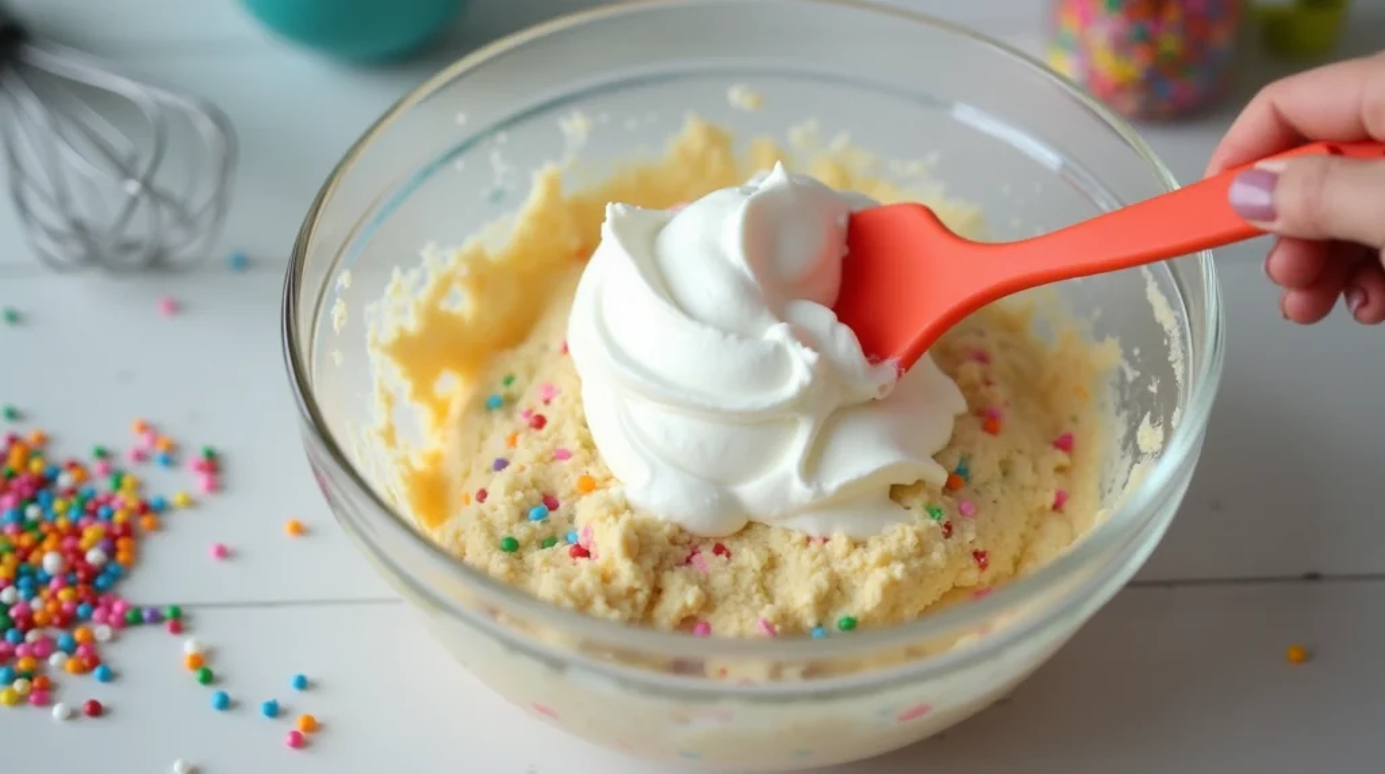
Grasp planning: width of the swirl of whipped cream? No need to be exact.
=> 4 in
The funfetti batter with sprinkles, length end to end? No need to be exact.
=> 7 in
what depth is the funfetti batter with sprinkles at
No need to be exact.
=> 18 in
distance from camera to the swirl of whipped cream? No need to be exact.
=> 17 in
